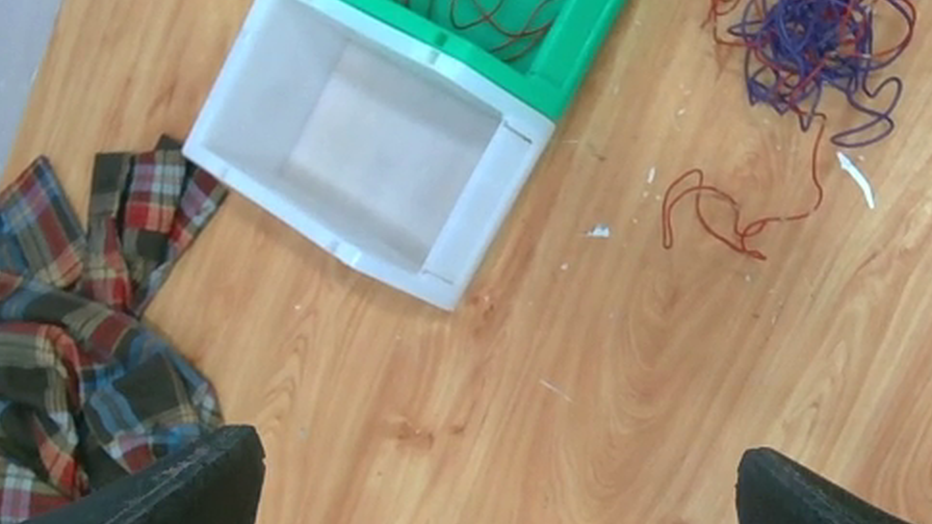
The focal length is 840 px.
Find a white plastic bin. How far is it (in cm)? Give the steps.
Location: (357, 131)
Edge pixels: (225, 64), (502, 218)
Size in pixels = √((502 − 225)² + (218 − 64)²) = 317 px
Physical size ≈ 18.5 cm
Depth = focal length × physical size ÷ size in pixels = 840 × 18.5 ÷ 317 = 49.0 cm
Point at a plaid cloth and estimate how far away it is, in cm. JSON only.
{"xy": [56, 397], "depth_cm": 57.1}
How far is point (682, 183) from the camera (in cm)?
45.9
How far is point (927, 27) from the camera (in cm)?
41.6
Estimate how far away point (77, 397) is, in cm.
57.5
